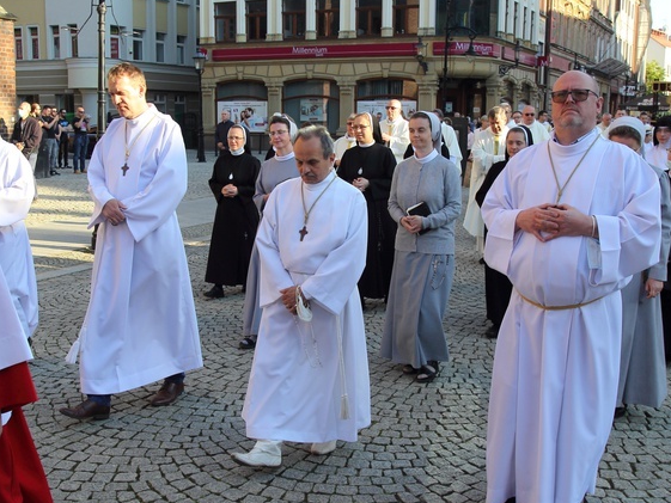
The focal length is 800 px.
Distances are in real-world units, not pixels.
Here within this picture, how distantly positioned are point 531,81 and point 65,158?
28.4 metres

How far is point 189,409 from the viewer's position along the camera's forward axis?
554 centimetres

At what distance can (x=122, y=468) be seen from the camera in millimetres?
4543

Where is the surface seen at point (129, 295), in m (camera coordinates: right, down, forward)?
(-1.40, 0.30, 5.43)

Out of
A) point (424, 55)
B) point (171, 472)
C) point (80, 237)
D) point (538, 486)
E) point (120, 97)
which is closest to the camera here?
point (538, 486)

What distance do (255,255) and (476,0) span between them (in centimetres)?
3482

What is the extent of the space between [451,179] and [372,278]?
239cm

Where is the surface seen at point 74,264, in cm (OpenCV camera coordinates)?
(-354, 18, 1080)

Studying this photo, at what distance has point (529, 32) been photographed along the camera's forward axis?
45723 mm

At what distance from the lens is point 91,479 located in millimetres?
4399

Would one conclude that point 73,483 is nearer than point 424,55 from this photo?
Yes

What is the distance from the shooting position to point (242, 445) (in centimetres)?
493

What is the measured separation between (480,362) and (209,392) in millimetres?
2338

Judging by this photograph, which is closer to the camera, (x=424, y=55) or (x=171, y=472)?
(x=171, y=472)

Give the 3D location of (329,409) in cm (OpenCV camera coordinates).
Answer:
(-4, 91, 464)

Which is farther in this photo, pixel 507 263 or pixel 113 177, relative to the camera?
pixel 113 177

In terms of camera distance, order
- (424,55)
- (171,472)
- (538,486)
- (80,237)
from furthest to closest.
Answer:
1. (424,55)
2. (80,237)
3. (171,472)
4. (538,486)

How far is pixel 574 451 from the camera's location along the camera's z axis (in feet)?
12.3

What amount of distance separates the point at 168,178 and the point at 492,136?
23.3 ft

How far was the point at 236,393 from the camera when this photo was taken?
19.2 feet

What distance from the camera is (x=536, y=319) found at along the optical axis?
12.7 feet

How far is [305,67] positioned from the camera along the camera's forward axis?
132 ft

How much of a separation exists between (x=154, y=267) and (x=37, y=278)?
4.96 m
